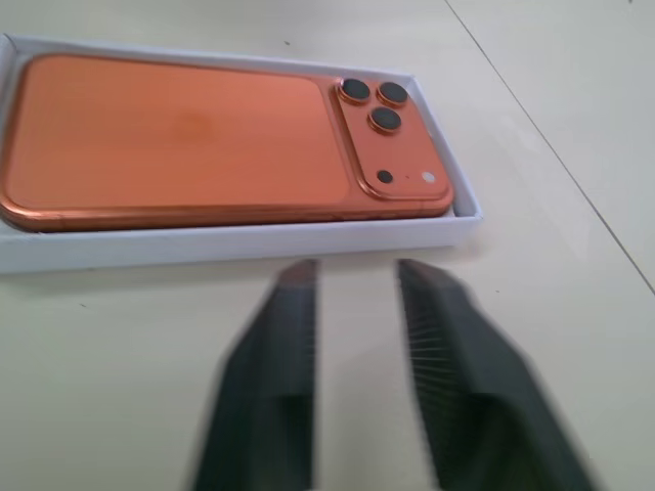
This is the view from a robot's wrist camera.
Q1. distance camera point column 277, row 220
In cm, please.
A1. 14.4 cm

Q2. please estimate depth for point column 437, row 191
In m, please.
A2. 0.167 m

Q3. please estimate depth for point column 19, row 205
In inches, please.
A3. 4.6 in

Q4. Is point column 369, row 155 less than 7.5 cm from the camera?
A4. no

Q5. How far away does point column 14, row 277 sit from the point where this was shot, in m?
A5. 0.126 m

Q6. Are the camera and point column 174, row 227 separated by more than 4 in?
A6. yes

